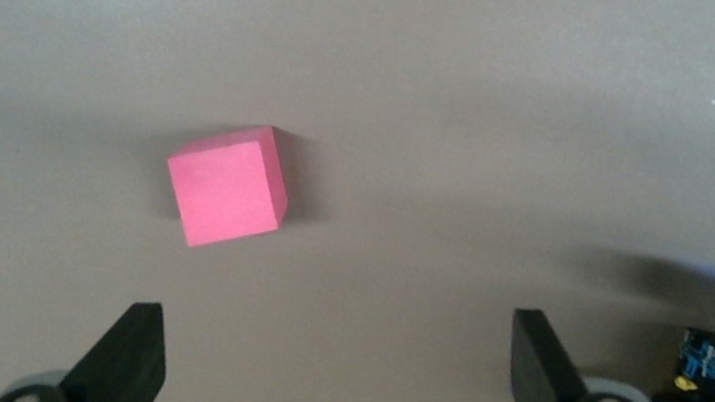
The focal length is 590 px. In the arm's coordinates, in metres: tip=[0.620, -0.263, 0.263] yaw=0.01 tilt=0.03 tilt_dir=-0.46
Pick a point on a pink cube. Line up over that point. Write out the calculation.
Pink cube: at (226, 179)
Where the gripper would land: (352, 166)
Error right in the picture ~ -0.078 m
Error up in the picture ~ 0.004 m
Picture right, in the arm's axes = (cos(yaw), sin(yaw)) = (cos(0.01), sin(0.01)) = (1.000, 0.010)
Picture up, in the arm's axes = (-sin(yaw), cos(yaw)) = (-0.010, 1.000)
Move = error right * picture right + error up * picture up = -0.078 * (1.000, 0.010) + 0.004 * (-0.010, 1.000) = (-0.078, 0.003) m
New position = tip + move = (0.620, -0.263) + (-0.078, 0.003) = (0.542, -0.260) m
Distance to move = sqrt((-0.078)**2 + 0.003**2) = 0.078 m
Lined up to begin with (within 0.02 m)? 0.078 >= 0.02, so no
